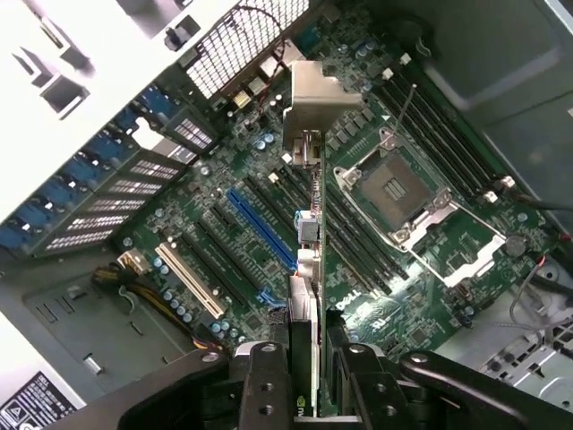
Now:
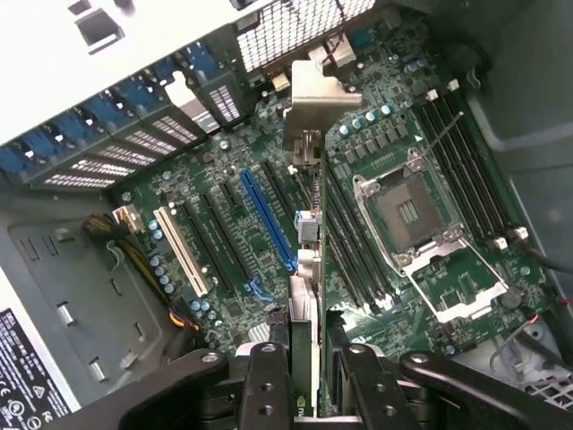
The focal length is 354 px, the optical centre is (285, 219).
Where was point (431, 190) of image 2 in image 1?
[410, 163]
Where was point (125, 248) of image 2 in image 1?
[137, 290]
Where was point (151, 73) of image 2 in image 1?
[116, 125]
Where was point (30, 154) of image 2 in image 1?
[27, 227]
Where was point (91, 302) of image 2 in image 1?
[115, 348]
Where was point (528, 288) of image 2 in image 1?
[530, 233]
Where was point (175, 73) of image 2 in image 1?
[137, 120]
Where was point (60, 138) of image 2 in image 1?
[49, 205]
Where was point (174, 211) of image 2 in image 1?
[174, 245]
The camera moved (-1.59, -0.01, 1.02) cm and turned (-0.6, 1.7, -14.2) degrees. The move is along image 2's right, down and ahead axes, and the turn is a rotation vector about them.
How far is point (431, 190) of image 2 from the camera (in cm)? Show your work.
Same point in image 1: (410, 163)
Lens distortion: small
With the camera's turn undone = (410, 163) rotated by (0.6, -1.7, 14.2) degrees = (409, 191)
Shift in x = 409 - 431 = -22 px
Pixels from centre = 409 - 285 = 124 px
Depth = (focal length * move right - pixels from centre * move ahead) / shift = (354 * (-1.59) - 124 * 1.02) / (-22) = (-562.86 - 126.48) / (-22) = -689.34 / (-22) = 31.3 cm
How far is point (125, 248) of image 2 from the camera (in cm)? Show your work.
Same point in image 1: (137, 290)
Lens distortion: small
With the camera's turn undone = (137, 290) rotated by (0.6, -1.7, 14.2) degrees = (112, 247)
Shift in x = 112 - 125 = -13 px
Pixels from centre = 112 - 285 = -173 px
Depth = (focal length * move right - pixels from centre * move ahead) / shift = (354 * (-1.59) - (-173) * 1.02) / (-13) = (-562.86 - (-176.46)) / (-13) = -386.4 / (-13) = 29.7 cm
